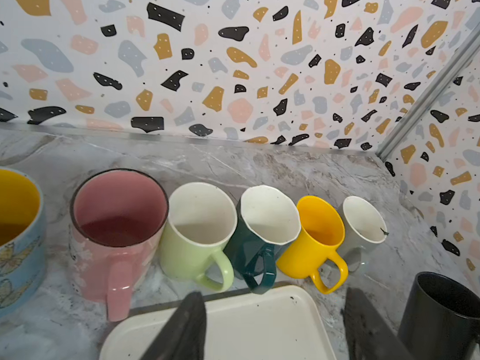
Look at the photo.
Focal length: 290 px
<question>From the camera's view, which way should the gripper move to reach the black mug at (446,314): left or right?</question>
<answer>right</answer>
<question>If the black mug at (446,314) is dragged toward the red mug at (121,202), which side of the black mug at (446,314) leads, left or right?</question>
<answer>left</answer>
